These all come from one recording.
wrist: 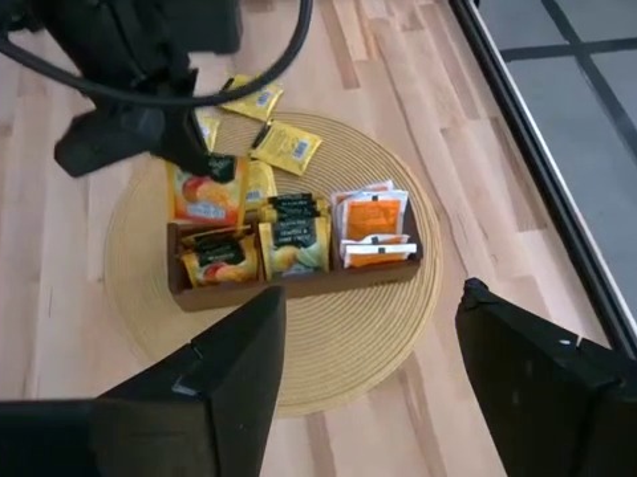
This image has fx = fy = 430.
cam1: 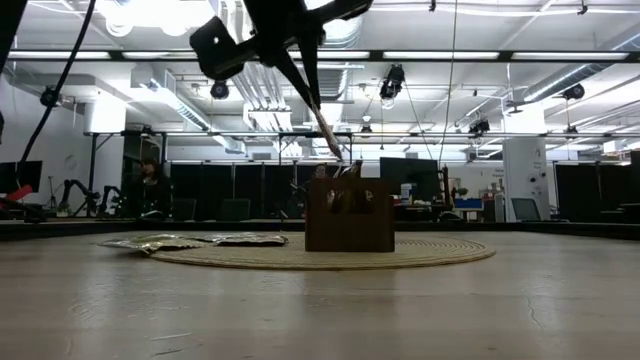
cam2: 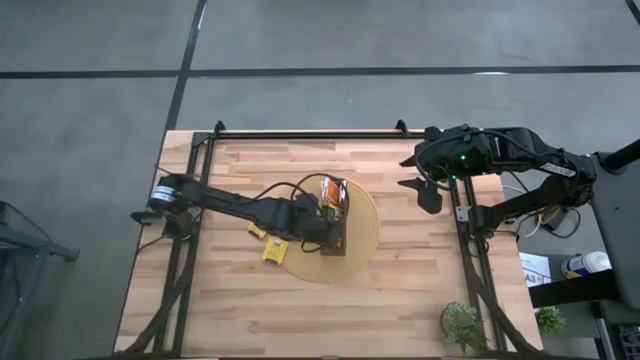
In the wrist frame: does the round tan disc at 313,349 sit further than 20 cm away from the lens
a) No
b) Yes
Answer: b) Yes
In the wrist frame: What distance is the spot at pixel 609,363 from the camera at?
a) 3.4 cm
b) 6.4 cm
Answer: b) 6.4 cm
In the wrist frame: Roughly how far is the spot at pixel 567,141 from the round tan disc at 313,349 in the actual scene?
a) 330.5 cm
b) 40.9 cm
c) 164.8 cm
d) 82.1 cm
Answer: c) 164.8 cm
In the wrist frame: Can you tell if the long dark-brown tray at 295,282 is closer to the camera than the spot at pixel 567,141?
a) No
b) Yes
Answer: b) Yes
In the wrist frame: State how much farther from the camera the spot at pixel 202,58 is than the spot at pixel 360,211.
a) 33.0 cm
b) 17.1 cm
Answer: b) 17.1 cm
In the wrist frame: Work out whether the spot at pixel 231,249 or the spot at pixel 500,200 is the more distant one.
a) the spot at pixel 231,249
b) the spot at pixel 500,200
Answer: b) the spot at pixel 500,200
